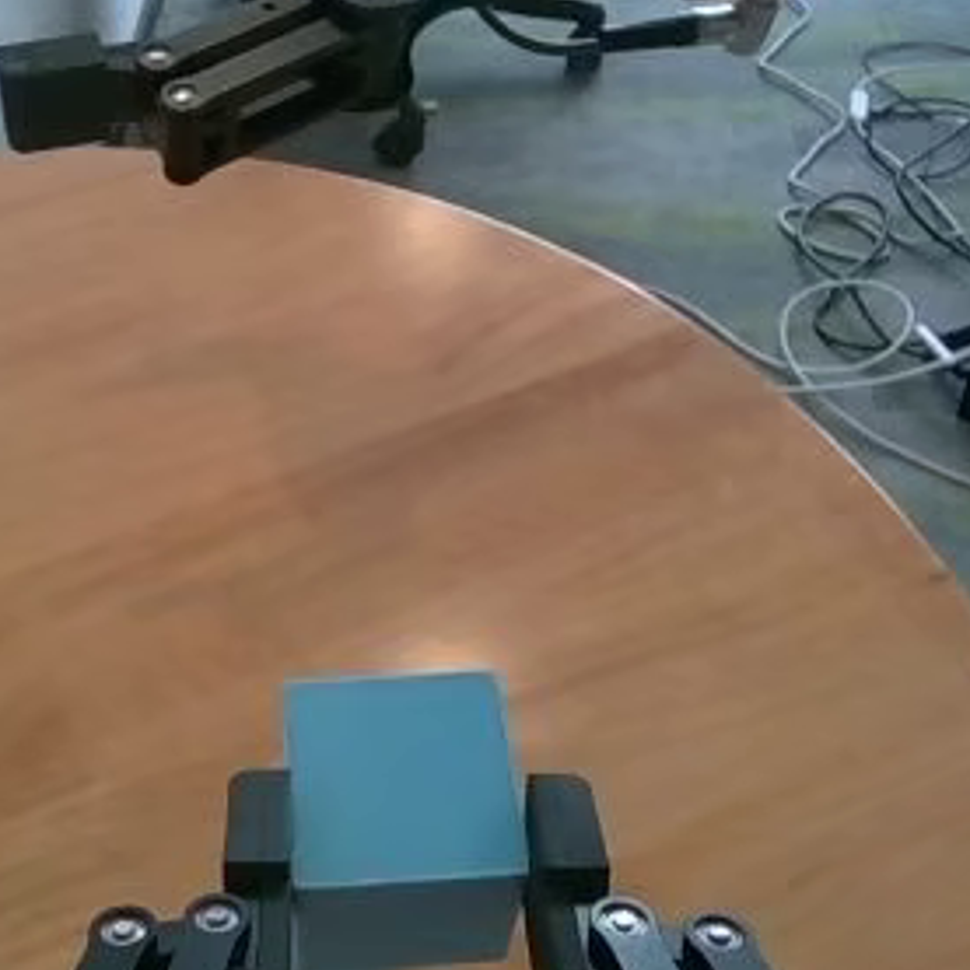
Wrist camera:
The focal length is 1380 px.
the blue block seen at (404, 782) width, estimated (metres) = 0.028
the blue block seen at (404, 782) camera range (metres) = 0.177
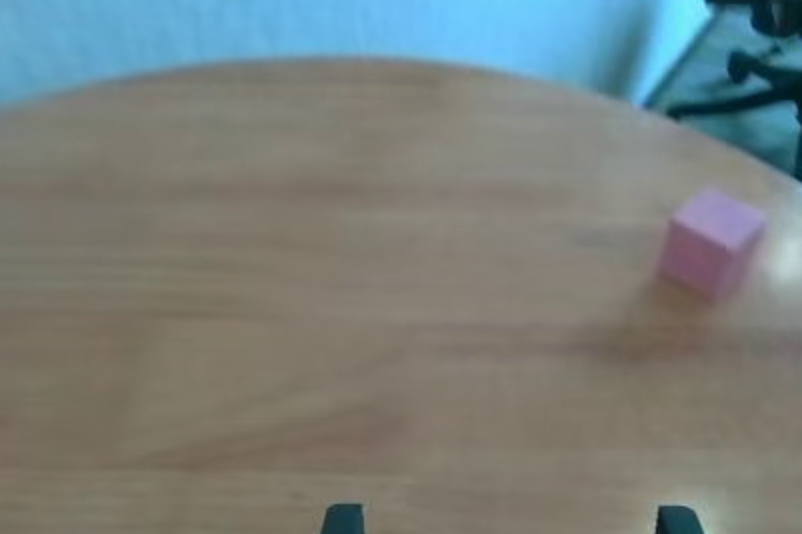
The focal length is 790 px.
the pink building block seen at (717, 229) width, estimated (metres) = 0.038
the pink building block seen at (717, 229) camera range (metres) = 0.323
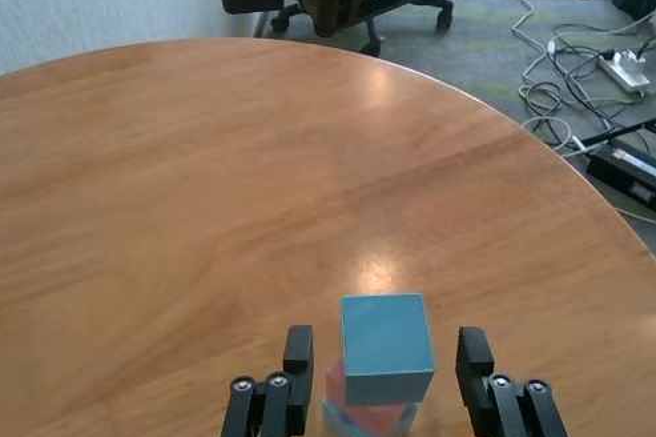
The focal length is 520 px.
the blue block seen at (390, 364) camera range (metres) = 0.169
